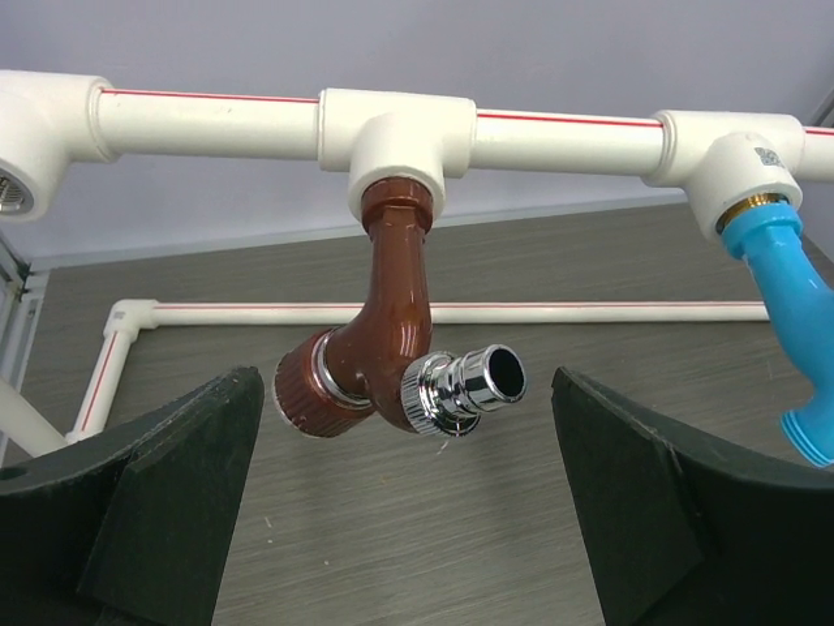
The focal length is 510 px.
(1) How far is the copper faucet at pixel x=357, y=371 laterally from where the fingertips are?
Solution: Should be 16 mm to the left.
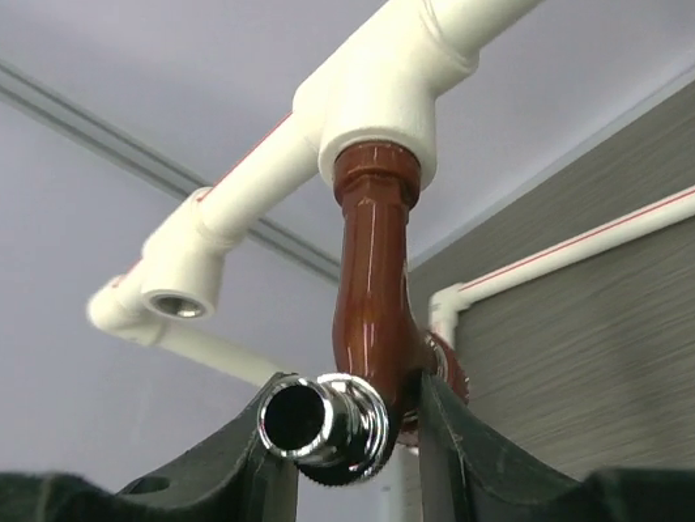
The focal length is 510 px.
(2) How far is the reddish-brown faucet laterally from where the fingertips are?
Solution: Should be 6 mm to the right.
